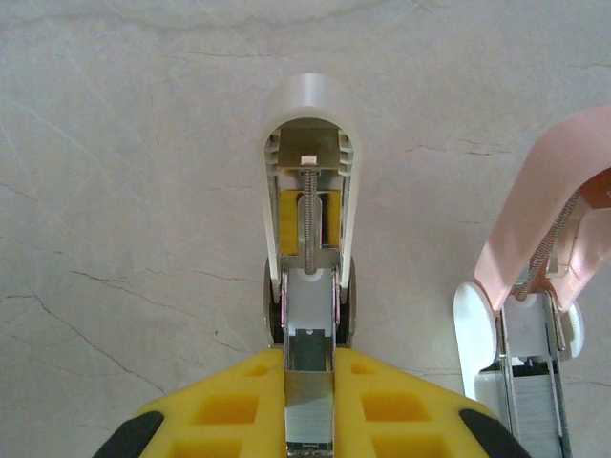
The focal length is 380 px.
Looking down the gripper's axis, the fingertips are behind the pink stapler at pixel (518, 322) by 19 mm.
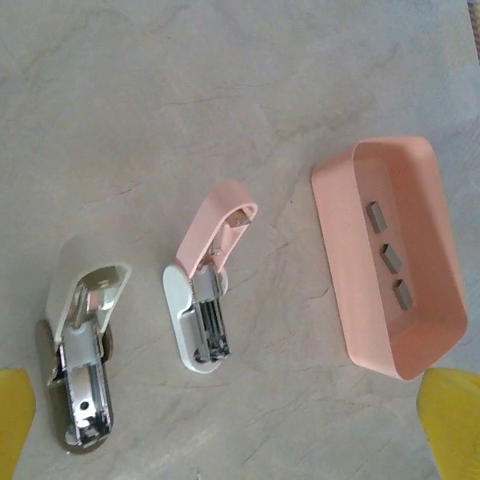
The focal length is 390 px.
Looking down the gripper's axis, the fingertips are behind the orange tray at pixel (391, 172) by 298 mm.
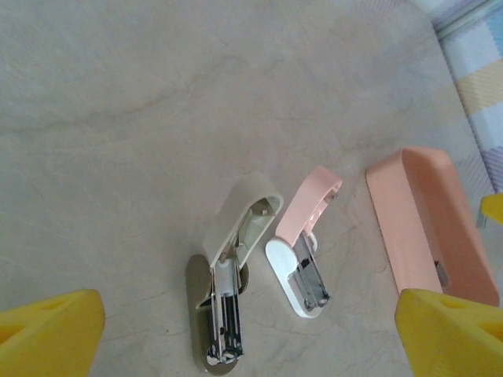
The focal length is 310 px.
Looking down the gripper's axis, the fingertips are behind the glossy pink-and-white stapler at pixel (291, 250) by 93 mm.
